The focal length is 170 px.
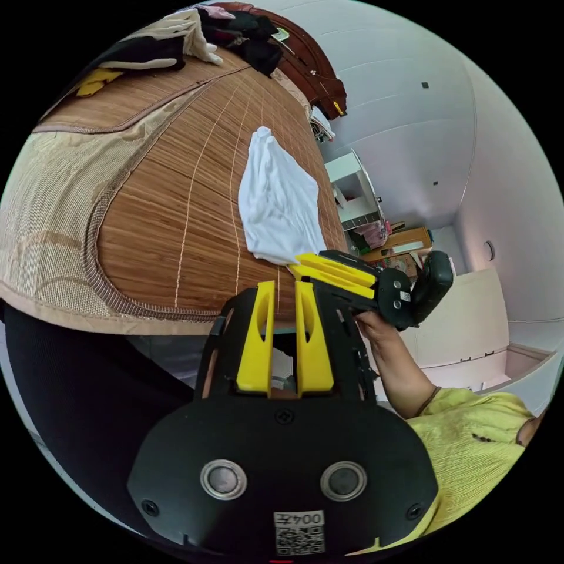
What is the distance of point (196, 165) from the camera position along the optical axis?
0.535ft

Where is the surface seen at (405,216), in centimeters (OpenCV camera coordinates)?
(277.4, -162.9, 298.7)

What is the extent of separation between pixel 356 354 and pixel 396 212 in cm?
415.0

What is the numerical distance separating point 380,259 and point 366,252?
47.0cm

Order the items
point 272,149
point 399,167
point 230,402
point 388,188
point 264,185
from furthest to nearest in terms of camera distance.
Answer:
point 388,188
point 399,167
point 272,149
point 264,185
point 230,402

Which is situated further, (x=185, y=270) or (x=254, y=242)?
(x=254, y=242)

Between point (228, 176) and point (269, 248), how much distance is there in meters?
0.14

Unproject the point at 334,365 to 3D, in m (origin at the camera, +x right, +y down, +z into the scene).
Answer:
(0.023, 0.035, 0.068)

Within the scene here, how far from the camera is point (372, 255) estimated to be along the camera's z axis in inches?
153.28

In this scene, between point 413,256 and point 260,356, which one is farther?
point 413,256

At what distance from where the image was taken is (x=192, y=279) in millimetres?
126

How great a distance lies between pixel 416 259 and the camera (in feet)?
10.90

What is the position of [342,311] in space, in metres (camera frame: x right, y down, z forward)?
(0.035, 0.014, 0.096)

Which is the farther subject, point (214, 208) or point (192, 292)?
point (214, 208)

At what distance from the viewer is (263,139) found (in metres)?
0.29

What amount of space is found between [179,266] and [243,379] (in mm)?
103

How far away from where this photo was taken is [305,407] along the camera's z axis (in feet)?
0.16

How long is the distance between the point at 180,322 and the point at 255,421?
106 millimetres

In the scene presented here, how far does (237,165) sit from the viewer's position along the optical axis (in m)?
0.23

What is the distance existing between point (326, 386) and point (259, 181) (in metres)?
0.31

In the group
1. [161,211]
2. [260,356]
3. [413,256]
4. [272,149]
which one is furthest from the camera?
[413,256]

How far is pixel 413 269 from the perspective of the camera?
10.996 ft

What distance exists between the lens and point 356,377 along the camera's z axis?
0.207ft
